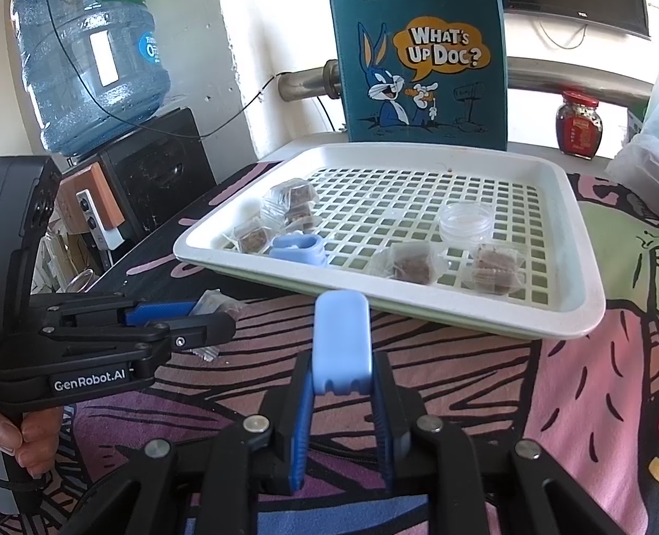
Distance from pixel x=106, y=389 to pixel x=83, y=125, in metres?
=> The distance is about 0.452 m.
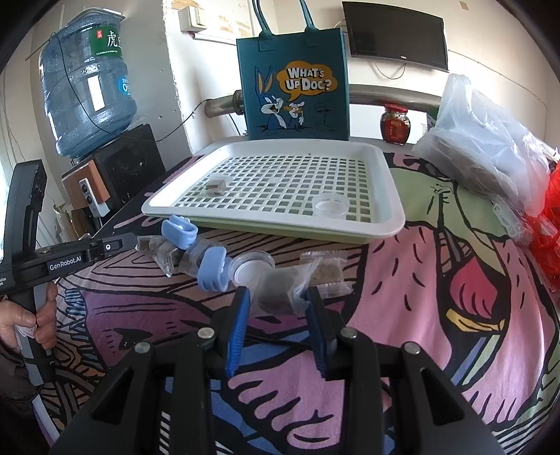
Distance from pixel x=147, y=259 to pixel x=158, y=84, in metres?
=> The distance is about 0.524 m.
